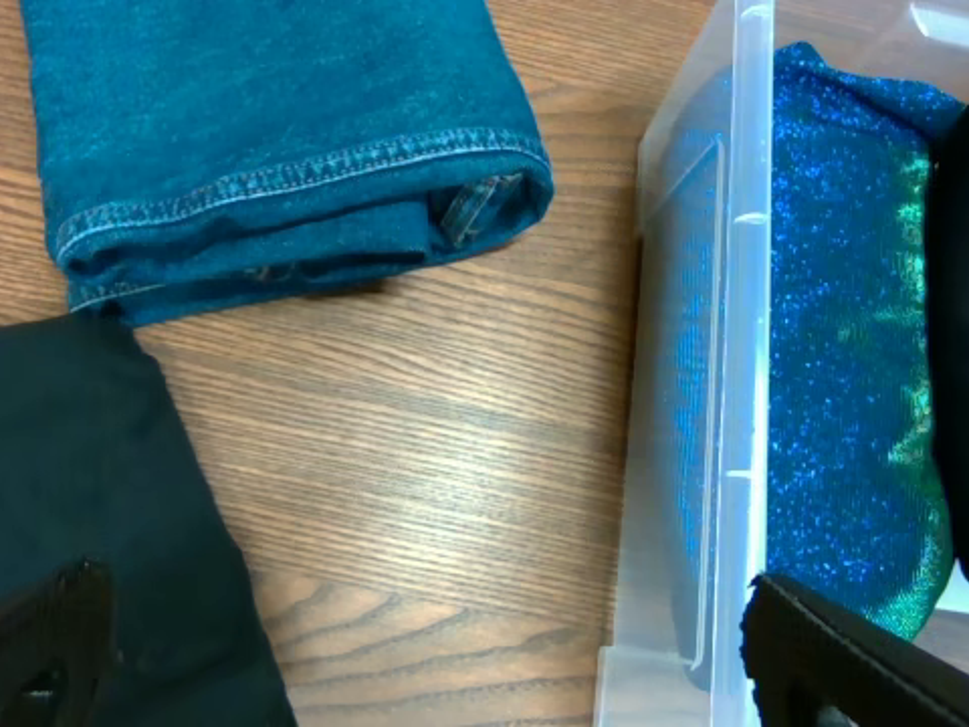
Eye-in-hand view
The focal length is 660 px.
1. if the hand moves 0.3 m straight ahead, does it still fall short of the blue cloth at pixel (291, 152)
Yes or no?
No
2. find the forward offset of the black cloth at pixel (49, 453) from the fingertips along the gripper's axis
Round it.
14 cm
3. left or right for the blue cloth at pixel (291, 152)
Left
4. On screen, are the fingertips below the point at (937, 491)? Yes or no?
Yes
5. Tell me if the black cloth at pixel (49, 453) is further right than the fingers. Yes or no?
No
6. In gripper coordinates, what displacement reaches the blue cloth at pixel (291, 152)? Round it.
5 cm left, 3 cm up, 20 cm forward
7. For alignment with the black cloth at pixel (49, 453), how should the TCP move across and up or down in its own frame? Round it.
15 cm left, 7 cm down
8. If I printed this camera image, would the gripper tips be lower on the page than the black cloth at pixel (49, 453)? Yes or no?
Yes
